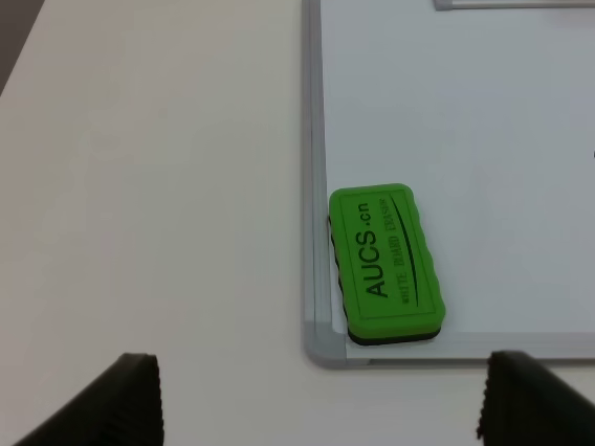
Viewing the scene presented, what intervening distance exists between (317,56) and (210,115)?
0.114 meters

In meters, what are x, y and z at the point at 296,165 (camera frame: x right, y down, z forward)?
(0.000, -0.043, 0.482)

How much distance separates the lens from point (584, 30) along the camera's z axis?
0.567 m

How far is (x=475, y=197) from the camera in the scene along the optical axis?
1.505 feet

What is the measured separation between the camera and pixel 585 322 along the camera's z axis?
0.398 m

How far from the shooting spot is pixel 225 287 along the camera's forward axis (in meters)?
0.421

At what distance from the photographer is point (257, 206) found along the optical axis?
1.509 feet

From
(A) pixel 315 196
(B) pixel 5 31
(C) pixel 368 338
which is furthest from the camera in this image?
(B) pixel 5 31

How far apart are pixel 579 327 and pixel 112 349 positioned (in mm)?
288

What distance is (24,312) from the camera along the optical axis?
41.5 cm

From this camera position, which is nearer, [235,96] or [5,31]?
[235,96]

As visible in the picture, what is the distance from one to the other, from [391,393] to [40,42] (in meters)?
0.437

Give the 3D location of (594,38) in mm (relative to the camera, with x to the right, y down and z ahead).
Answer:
(260, -162, 560)

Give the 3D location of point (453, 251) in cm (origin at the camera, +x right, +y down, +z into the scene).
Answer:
(10.5, 1.9, 43.2)

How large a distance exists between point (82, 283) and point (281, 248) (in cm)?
13.4

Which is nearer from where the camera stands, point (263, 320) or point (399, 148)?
point (263, 320)

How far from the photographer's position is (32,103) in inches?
20.84

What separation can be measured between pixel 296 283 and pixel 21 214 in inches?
8.14

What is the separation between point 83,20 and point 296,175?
0.277 m

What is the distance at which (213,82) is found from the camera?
541mm

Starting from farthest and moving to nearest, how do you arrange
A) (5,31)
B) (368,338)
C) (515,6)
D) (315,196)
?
1. (5,31)
2. (515,6)
3. (315,196)
4. (368,338)

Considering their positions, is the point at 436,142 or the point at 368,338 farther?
the point at 436,142

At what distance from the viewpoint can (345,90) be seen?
1.739 feet
